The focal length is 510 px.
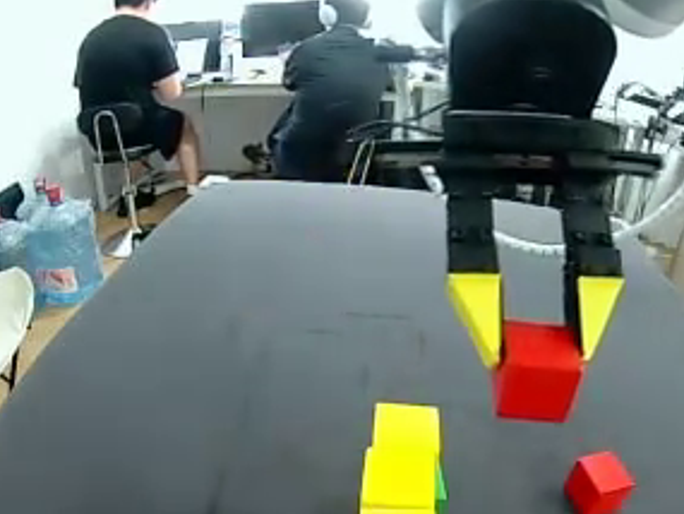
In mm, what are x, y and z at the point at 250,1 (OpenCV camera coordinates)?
(-550, -1577, 2750)

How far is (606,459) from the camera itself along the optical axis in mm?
271

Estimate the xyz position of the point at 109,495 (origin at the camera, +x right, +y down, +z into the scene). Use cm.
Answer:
(-15.5, 14.4, 27.5)

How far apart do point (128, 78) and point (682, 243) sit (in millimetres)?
2489

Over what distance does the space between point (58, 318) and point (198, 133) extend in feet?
4.462

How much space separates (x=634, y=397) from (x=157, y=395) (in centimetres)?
39.8

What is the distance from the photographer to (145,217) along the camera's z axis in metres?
2.708

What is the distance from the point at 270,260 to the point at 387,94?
6.218 feet

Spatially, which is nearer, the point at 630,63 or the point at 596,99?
the point at 596,99

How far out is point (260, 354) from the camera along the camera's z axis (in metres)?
0.411

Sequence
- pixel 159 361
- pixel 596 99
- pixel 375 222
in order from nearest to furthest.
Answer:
pixel 596 99
pixel 159 361
pixel 375 222

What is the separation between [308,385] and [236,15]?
9.746 ft

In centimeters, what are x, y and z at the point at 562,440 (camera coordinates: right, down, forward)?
(16.2, 12.8, 32.6)

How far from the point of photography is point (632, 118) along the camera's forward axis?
2277 millimetres

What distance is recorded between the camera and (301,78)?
1.896 metres

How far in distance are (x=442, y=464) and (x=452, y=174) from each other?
194 mm

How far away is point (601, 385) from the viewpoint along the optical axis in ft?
1.264

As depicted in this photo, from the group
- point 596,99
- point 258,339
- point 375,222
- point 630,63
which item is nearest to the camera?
point 596,99

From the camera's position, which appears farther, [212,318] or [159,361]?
[212,318]

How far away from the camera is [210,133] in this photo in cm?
281.7

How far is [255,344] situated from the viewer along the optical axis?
42.3 centimetres

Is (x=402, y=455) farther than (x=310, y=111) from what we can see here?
No

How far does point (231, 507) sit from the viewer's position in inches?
10.75
